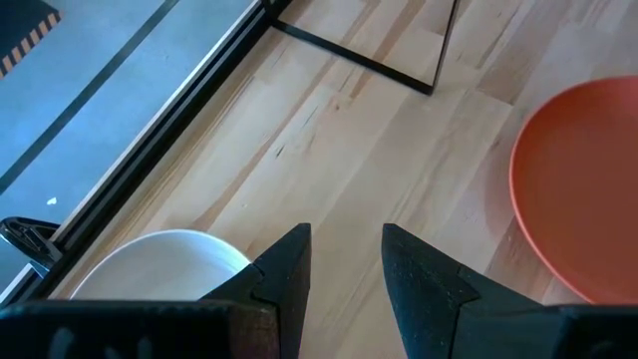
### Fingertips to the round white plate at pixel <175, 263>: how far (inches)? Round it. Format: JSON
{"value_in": 10}

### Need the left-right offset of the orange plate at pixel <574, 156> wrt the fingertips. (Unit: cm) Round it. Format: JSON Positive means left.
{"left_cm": -21}

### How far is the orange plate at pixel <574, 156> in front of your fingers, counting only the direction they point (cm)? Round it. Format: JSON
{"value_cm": 17}

